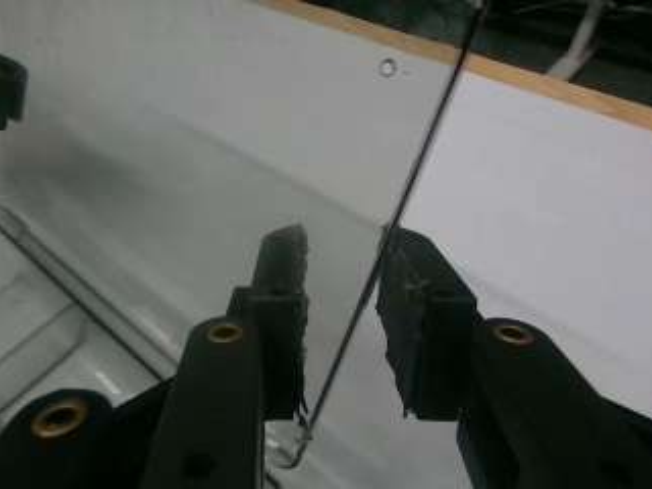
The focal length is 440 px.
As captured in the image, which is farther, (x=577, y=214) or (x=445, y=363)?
(x=577, y=214)

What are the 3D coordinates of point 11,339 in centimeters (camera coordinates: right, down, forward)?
(-15.0, 4.5, 20.1)

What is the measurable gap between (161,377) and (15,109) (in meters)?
0.129

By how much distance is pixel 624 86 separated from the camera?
1.530 m

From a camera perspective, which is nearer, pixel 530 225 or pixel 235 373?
pixel 235 373

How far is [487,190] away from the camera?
26.2 cm

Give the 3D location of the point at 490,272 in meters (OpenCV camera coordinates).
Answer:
(0.081, 0.014, 0.226)

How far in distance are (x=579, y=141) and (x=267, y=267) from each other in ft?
0.897

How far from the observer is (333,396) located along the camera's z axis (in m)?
0.186

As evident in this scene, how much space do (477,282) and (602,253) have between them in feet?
0.223

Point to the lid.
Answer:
[194, 131]

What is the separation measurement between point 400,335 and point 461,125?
0.806 feet

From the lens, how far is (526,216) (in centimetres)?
24.9

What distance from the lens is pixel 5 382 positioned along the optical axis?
187 millimetres

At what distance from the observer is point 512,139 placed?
29.0 centimetres

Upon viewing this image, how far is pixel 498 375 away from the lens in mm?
66

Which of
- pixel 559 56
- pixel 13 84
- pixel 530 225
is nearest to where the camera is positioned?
pixel 13 84

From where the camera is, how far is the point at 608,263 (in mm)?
229
